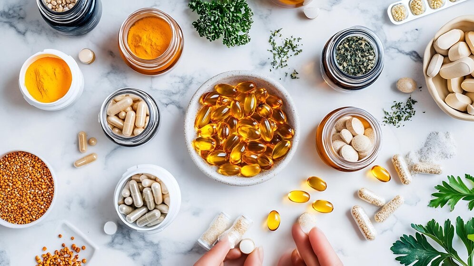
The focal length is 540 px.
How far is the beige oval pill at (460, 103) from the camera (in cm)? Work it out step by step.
Edges: (447, 95), (470, 104)
True size ~ 2.3 cm
Size in the image = sqrt((470 - 447)**2 + (104 - 95)**2) = 25 px
Depth = focal length * true size / size in the image = 540 * 2.3 / 25 = 49.7 cm
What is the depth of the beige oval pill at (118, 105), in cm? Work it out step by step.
Edges: (106, 114), (132, 98)
True size ~ 2.7 cm
Size in the image = sqrt((132 - 106)**2 + (114 - 98)**2) = 31 px
Depth = focal length * true size / size in the image = 540 * 2.7 / 31 = 47.0 cm
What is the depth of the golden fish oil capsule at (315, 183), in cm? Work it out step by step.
Edges: (307, 178), (326, 188)
True size ~ 2.0 cm
Size in the image = sqrt((326 - 307)**2 + (188 - 178)**2) = 21 px
Depth = focal length * true size / size in the image = 540 * 2.0 / 21 = 51.4 cm
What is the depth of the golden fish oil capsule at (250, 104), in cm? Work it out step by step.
Edges: (252, 93), (247, 115)
True size ~ 2.0 cm
Size in the image = sqrt((252 - 247)**2 + (115 - 93)**2) = 23 px
Depth = focal length * true size / size in the image = 540 * 2.0 / 23 = 47.0 cm
